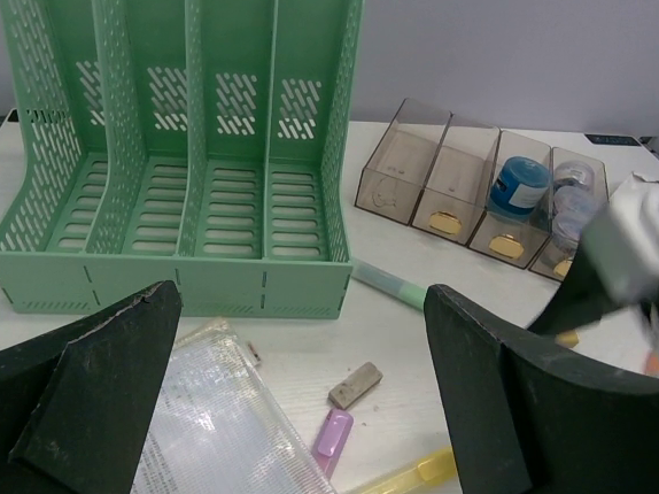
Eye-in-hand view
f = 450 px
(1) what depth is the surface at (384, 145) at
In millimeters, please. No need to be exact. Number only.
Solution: 666
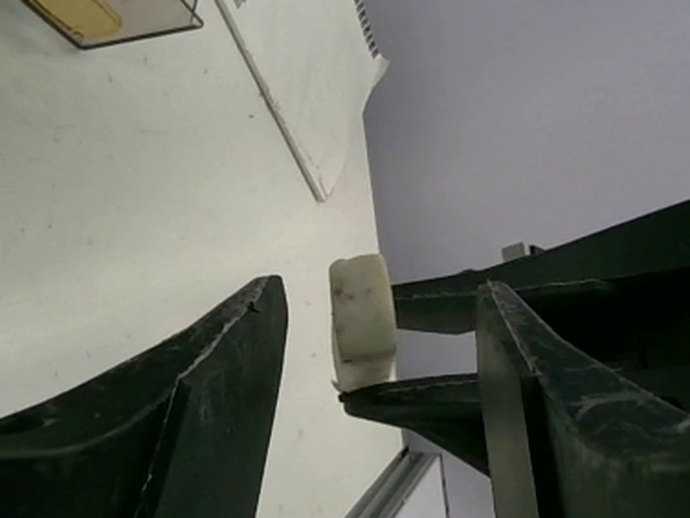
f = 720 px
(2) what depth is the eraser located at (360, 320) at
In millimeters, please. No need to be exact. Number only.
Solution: 172
